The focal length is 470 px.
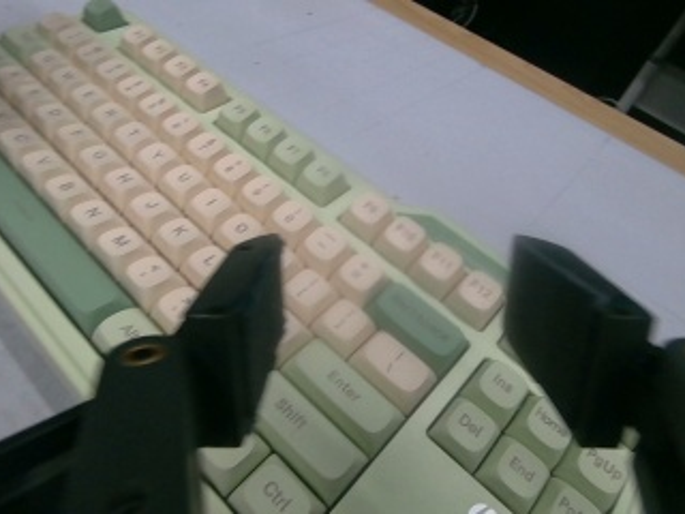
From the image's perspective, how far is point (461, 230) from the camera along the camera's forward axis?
8.23 inches

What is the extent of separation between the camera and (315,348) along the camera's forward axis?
15.9 centimetres

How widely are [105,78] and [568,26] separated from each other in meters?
1.666

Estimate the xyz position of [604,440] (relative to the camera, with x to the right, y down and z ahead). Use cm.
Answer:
(4.5, 3.1, 7.8)

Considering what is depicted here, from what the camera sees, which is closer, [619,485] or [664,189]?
[619,485]

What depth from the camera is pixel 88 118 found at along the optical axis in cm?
22.2

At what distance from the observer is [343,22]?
40.2 cm

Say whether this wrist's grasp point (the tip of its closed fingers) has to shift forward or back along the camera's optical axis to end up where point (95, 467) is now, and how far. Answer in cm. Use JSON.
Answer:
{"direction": "back", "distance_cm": 6.1}

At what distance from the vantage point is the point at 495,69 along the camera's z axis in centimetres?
43.3

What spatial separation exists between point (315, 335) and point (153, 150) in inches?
4.45

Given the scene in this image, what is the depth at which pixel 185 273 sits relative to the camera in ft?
0.575

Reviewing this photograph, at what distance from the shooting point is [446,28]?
463 millimetres

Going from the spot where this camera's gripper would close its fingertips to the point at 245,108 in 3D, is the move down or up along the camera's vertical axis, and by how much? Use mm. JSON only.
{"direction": "up", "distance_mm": 79}

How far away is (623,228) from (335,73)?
223mm

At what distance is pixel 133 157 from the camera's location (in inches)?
8.24

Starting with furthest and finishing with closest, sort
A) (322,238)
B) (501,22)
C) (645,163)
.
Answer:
1. (501,22)
2. (645,163)
3. (322,238)

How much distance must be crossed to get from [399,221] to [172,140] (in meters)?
0.111

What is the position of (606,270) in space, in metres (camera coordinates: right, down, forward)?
(0.149, 0.008, 0.255)

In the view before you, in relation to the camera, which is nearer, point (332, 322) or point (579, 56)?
point (332, 322)

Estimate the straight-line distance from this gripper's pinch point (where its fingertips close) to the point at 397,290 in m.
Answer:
0.064

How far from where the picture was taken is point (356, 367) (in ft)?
0.525

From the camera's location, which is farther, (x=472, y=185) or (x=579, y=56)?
(x=579, y=56)

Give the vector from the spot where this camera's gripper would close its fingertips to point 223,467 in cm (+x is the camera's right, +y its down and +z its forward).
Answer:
(-4.6, 5.3, 2.0)

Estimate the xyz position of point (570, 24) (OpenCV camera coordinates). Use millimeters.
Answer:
(746, -760, 1486)

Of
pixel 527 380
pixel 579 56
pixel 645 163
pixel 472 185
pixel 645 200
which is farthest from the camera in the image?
pixel 579 56

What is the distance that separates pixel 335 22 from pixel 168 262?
0.306m

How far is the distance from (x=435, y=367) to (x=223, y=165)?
0.123 metres
